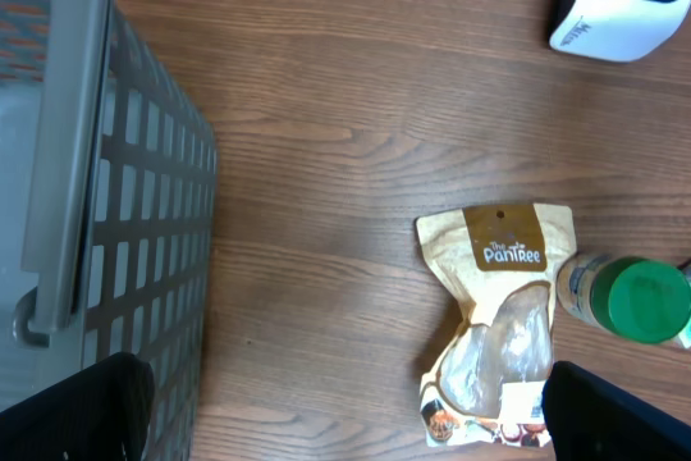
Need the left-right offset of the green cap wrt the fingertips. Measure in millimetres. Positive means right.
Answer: 232
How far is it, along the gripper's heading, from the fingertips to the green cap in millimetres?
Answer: 197
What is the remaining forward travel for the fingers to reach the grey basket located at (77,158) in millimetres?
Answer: 58
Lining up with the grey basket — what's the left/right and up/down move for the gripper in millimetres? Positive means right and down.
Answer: (-85, -35)
